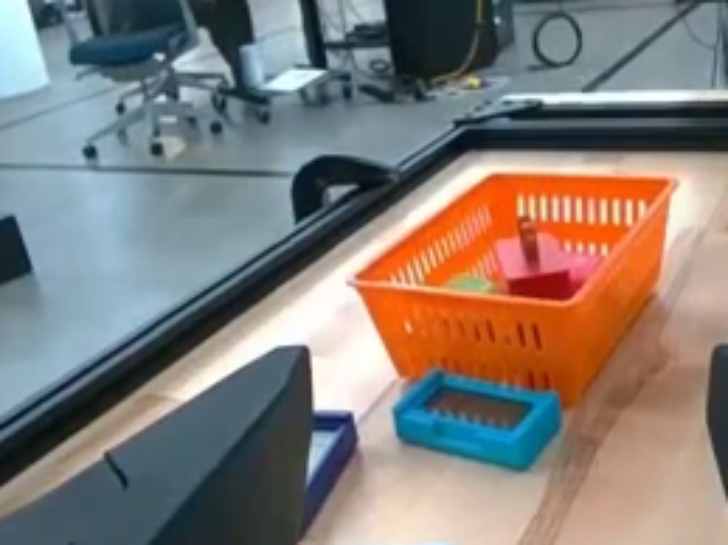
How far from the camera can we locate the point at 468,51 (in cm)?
470.5

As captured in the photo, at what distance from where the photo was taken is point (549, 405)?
371 mm

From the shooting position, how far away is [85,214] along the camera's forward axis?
3775 millimetres

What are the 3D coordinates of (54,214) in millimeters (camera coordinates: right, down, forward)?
(-1265, -243, 3844)

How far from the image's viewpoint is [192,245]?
3204mm

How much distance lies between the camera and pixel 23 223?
12.454ft

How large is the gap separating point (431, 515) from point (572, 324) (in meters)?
0.094

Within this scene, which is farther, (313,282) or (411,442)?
(313,282)

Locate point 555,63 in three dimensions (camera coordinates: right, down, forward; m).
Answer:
(0.999, -1.093, 4.642)

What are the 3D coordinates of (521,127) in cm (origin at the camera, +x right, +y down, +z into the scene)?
(13.4, -12.3, 75.8)

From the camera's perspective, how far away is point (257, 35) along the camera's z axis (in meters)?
5.200

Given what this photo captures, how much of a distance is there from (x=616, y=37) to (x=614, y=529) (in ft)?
16.369

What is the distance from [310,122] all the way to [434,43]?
2.482ft

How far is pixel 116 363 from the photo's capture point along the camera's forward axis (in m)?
0.479

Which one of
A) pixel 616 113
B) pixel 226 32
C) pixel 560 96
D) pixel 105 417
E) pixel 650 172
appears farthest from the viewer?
pixel 226 32

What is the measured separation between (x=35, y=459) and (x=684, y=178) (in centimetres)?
44.8

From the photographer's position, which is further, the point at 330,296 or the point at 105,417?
the point at 330,296

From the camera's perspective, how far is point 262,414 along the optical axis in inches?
3.40

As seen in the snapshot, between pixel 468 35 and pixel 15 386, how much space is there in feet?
10.034

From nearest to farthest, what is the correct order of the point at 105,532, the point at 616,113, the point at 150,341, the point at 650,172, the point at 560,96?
the point at 105,532 < the point at 150,341 < the point at 650,172 < the point at 616,113 < the point at 560,96

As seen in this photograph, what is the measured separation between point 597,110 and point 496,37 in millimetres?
4293

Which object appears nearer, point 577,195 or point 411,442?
point 411,442

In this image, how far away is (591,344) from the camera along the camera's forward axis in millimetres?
394
